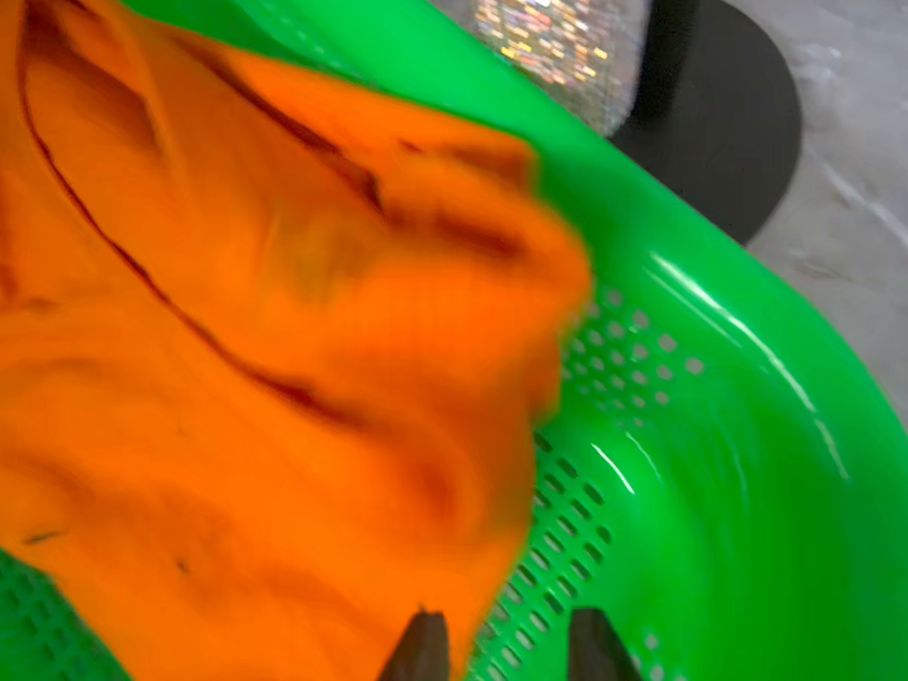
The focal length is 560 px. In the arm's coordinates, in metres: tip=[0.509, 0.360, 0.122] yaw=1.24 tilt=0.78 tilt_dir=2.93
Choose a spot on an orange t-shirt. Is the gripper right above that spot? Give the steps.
Orange t-shirt: pixel (231, 293)
Spot straight below the gripper: (547, 578)
Error right in the image ≈ -0.071 m
Error up in the image ≈ 0.066 m
Image right, in the arm's axes = (cos(yaw), sin(yaw)) = (cos(1.24), sin(1.24)) = (0.325, 0.946)
Image up, in the arm's axes = (-sin(yaw), cos(yaw)) = (-0.946, 0.325)
Move = error right · image right + error up · image up = -0.071 · (0.325, 0.946) + 0.066 · (-0.946, 0.325) = (-0.086, -0.046) m
Target = tip + move = (0.509, 0.360) + (-0.086, -0.046) = (0.423, 0.314) m
Length of the move = √((-0.086)² + (-0.046)²) = 0.098 m
Lined up (within 0.02 m)? 0.098 ≥ 0.02, so no
